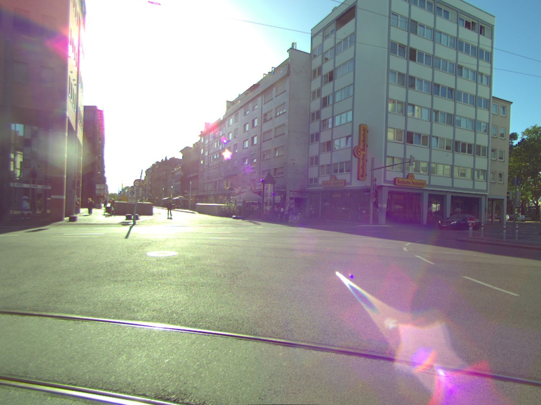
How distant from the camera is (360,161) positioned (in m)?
34.4

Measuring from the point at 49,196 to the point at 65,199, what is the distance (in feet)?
18.5

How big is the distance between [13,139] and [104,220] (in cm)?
957

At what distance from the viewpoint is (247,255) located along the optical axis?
903 centimetres

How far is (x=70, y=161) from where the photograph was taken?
27538 mm

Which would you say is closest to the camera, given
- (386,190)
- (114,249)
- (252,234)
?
(114,249)

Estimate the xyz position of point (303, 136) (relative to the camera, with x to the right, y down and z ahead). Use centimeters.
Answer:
(454, -866, 4539)

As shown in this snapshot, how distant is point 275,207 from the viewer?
44114mm

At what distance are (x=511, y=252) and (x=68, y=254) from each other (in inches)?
608

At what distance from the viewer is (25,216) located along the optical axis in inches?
828

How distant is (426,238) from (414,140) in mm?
21567

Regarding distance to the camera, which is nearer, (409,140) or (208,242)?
(208,242)

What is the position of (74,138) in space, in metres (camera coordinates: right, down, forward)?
(-17.21, -5.40, 30.19)

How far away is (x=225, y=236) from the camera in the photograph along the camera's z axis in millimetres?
13427

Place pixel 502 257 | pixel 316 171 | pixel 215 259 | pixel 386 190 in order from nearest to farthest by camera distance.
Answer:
pixel 215 259
pixel 502 257
pixel 386 190
pixel 316 171

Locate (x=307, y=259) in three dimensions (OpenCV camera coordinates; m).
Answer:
(0.97, 1.40, 8.56)

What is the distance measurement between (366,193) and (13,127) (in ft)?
104

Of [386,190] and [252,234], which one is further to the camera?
[386,190]

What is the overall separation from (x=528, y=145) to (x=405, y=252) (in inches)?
3304

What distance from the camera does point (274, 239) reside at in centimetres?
1321

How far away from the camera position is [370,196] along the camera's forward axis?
31.5 m

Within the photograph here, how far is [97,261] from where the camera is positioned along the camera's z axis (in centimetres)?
756

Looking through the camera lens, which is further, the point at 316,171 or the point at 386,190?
the point at 316,171
